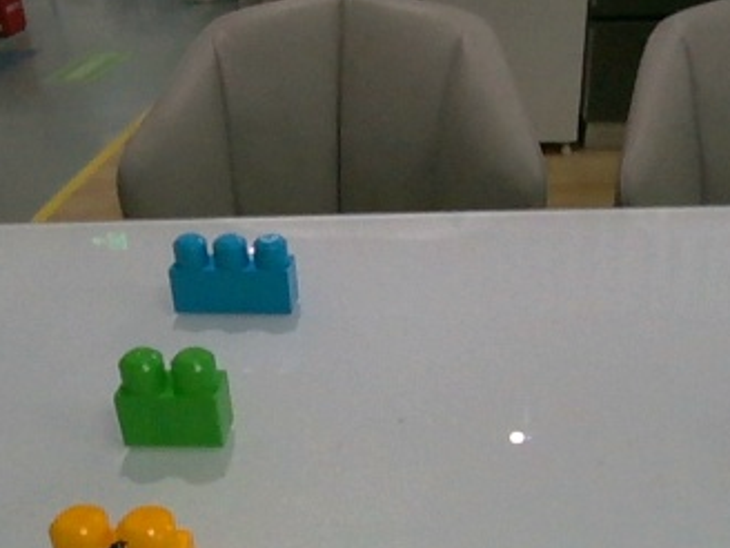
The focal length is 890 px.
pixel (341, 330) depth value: 69 cm
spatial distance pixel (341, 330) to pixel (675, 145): 53 cm
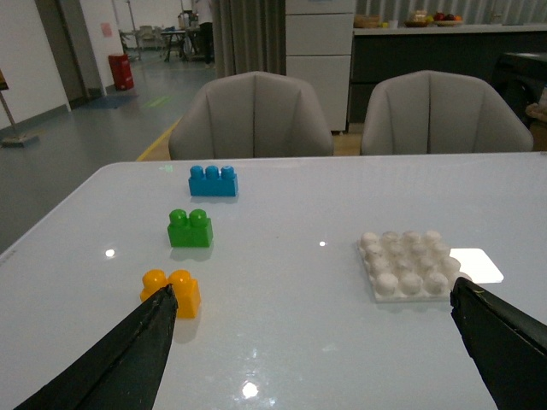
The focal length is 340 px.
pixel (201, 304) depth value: 45 cm
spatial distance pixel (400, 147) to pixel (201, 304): 84 cm
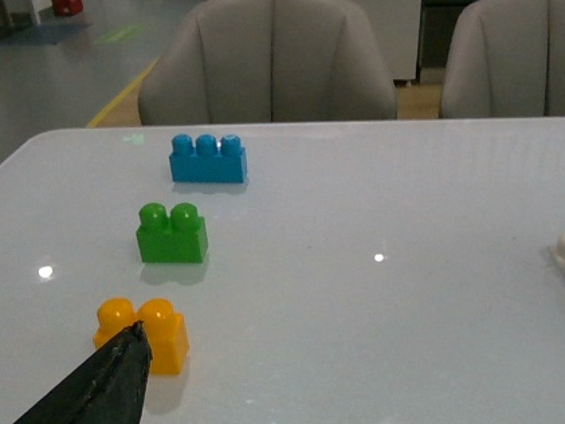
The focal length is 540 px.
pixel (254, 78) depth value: 104 cm
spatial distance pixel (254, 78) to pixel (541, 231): 64 cm
